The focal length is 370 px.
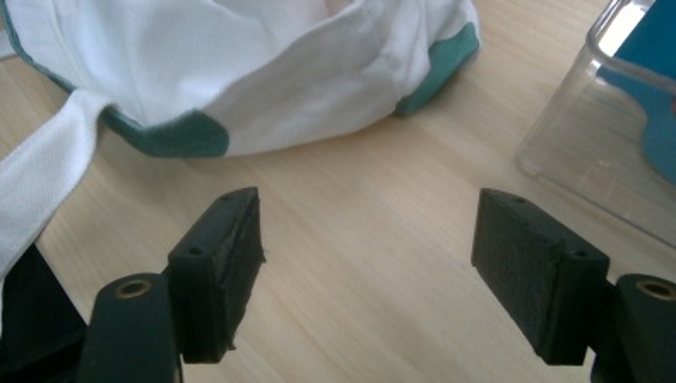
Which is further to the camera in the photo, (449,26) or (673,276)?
(449,26)

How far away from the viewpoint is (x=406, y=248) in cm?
17.8

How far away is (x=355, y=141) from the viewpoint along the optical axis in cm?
20.5

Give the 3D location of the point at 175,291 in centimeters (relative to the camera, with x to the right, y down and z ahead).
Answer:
(-3.0, 1.8, 6.8)

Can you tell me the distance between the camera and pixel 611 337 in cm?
6.5

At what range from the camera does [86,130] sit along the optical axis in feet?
0.486

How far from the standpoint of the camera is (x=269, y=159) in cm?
20.5

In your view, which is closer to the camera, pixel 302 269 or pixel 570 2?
pixel 302 269

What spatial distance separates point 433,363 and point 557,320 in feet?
0.325

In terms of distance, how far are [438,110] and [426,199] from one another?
5.5cm

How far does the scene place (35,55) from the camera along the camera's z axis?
0.194m

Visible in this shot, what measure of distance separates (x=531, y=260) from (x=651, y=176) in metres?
0.155

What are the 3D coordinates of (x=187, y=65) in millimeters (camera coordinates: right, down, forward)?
(-76, -63, 184)

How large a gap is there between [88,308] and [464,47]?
0.234m

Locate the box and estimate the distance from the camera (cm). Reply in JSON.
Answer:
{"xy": [587, 144], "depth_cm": 19.1}

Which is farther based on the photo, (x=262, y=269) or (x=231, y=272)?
(x=262, y=269)

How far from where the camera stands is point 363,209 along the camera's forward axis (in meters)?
0.188

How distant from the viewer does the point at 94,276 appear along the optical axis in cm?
18.7
